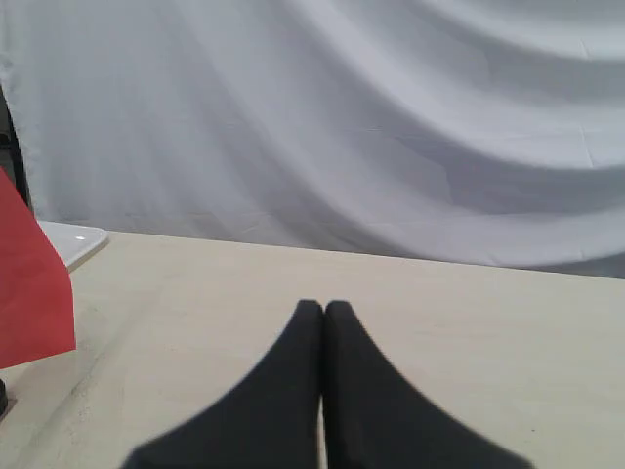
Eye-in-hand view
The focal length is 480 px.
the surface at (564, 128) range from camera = 1.24 m
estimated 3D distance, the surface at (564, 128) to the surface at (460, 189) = 0.30 m
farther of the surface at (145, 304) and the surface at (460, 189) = the surface at (460, 189)
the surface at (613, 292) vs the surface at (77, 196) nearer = the surface at (613, 292)
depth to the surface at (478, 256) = 1.37 m
